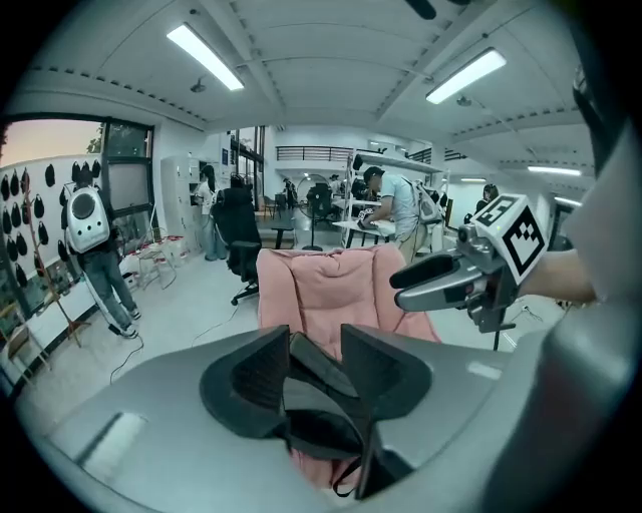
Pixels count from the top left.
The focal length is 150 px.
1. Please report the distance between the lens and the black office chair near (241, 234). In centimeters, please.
Depth: 136.1 centimeters.
